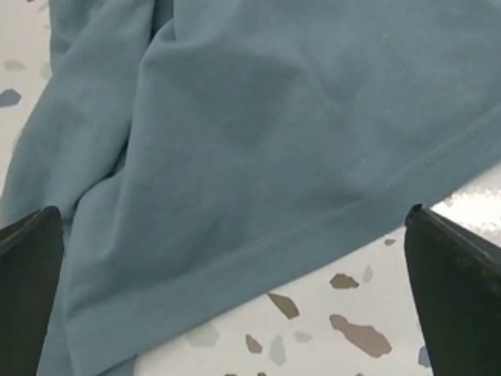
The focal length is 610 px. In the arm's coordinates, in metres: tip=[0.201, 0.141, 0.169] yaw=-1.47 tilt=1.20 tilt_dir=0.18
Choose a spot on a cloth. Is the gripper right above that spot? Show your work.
Cloth: at (302, 46)
Where the gripper would land: (299, 285)
Error right in the picture ≈ 0.010 m
Error up in the picture ≈ 0.099 m
Picture right, in the arm's axes = (cos(yaw), sin(yaw)) = (cos(-1.47), sin(-1.47)) = (0.101, -0.995)
Picture up, in the arm's axes = (-sin(yaw), cos(yaw)) = (0.995, 0.101)
Move = error right * picture right + error up * picture up = 0.010 * (0.101, -0.995) + 0.099 * (0.995, 0.101) = (0.100, 0.000) m
Target = tip + move = (0.201, 0.141) + (0.100, 0.000) = (0.301, 0.141) m
Length of the move = sqrt(0.100^2 + 0.000^2) = 0.100 m
Lined up (within 0.02 m)? 0.100 >= 0.02, so no
